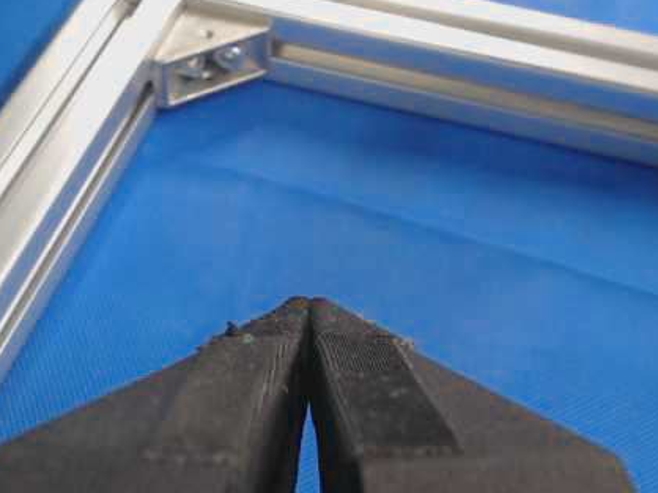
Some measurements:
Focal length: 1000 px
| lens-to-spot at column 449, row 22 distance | 13 inches |
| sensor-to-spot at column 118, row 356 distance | 10 inches |
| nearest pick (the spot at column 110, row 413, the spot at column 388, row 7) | the spot at column 110, row 413 |
